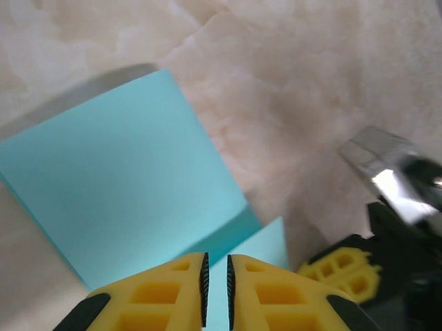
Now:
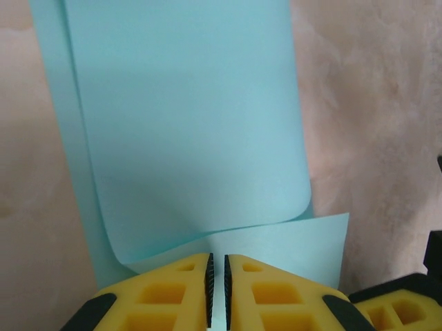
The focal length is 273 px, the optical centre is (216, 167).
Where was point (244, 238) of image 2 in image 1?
[218, 225]
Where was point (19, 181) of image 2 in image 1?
[81, 205]
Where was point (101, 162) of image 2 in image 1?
[121, 188]
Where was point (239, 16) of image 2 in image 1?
[194, 83]
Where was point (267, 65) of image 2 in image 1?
[219, 109]
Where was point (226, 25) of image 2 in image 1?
[186, 91]
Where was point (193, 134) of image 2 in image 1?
[174, 163]
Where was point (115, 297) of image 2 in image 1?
on the gripper
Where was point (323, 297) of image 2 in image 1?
on the gripper
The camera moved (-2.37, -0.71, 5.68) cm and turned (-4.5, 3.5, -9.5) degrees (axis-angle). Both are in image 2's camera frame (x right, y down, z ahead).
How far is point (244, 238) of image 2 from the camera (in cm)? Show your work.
In image 1: (218, 225)
Lens distortion: small
With the camera's turn undone = (218, 225) rotated by (4.5, -3.5, 9.5) degrees = (194, 201)
Parallax in x = 194 − 244 = -50 px
Pixels from centre = 194 − 216 = -22 px
Depth = (focal length × move right − pixels from centre × move ahead) / parallax = (273 × (-2.37) − (-22) × 5.68) / (-50) = (-647.01 − (-124.96)) / (-50) = -522.05 / (-50) = 10.4 cm
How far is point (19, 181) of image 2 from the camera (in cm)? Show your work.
In image 1: (81, 205)
Lens distortion: small
With the camera's turn undone = (81, 205) rotated by (4.5, -3.5, 9.5) degrees = (58, 160)
Parallax in x = 58 − 19 = 39 px
Pixels from centre = 58 − 216 = -158 px
Depth = (focal length × move right − pixels from centre × move ahead) / parallax = (273 × (-2.37) − (-158) × 5.68) / 39 = (-647.01 − (-897.44)) / 39 = 250.43 / 39 = 6.4 cm
